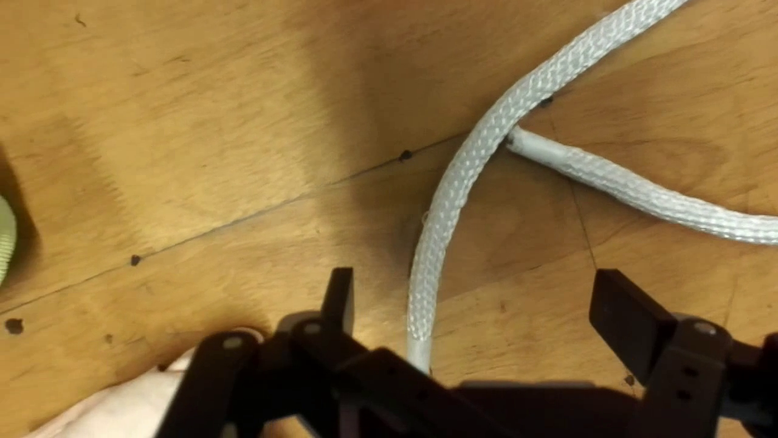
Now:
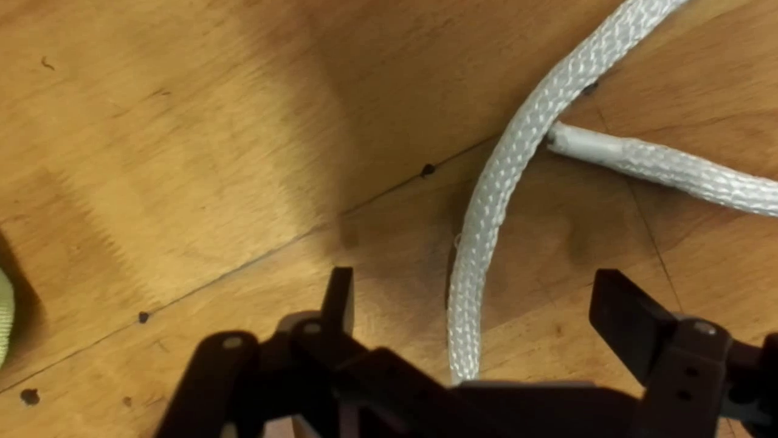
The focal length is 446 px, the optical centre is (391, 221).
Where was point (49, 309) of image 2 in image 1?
[46, 244]
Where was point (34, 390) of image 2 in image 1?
[19, 320]
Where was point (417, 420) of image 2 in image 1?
on the gripper
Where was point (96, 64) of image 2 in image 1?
[125, 27]
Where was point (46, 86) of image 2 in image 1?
[76, 40]
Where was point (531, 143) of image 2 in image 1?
[493, 141]
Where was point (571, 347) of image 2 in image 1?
[511, 322]
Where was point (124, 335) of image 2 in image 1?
[114, 275]
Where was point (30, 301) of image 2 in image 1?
[29, 234]
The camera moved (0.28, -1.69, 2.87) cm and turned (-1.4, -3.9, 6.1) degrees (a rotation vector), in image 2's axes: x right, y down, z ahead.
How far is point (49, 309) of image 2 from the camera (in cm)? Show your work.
In image 1: (46, 244)
Lens distortion: small
With the camera's turn undone = (46, 244) rotated by (1.4, 3.9, -6.1) degrees = (96, 265)
Shift in x = 96 - 49 = 47 px
Pixels from centre = 96 - 391 = -295 px
Depth = (focal length · move right - pixels from centre · move ahead) / shift = (446 · 0.28 - (-295) · 2.87) / 47 = (124.88 - (-846.65)) / 47 = 971.53 / 47 = 20.7 cm
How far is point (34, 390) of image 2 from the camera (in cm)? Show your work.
In image 1: (19, 320)
Lens distortion: small
With the camera's turn undone = (19, 320) rotated by (1.4, 3.9, -6.1) degrees = (81, 339)
Shift in y = 339 - 390 = -51 px
Pixels from centre = 339 - 221 = 118 px
Depth = (focal length · move down - pixels from centre · move ahead) / shift = (446 · (-1.69) - 118 · 2.87) / (-51) = (-753.74 - 338.66) / (-51) = -1092.4 / (-51) = 21.4 cm
